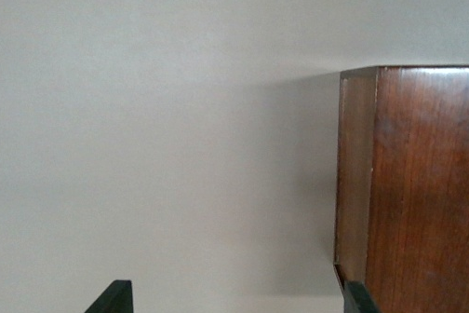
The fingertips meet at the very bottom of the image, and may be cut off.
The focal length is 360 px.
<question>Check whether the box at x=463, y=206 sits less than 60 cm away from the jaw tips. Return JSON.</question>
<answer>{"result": true}</answer>
